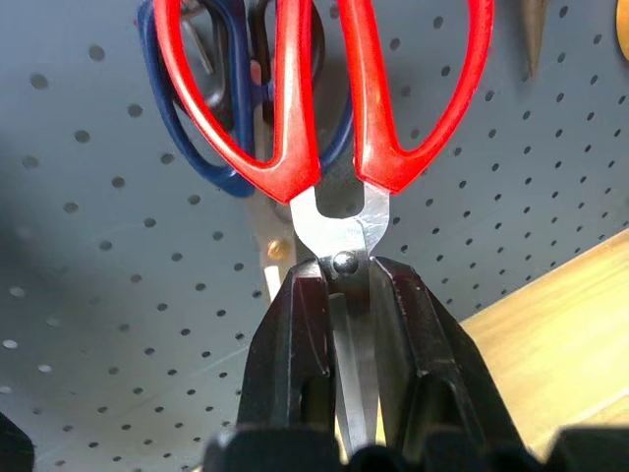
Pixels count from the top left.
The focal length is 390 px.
3D dist the point at 483,262 to the point at 280,309	25.0 cm
the point at 174,391 camera distance	26.6 cm
the point at 280,309 camera distance	7.8 cm
range to the point at 396,178	8.9 cm
measured distance the point at 131,329 to the point at 174,391	6.6 cm
the point at 505,388 observed depth	27.1 cm
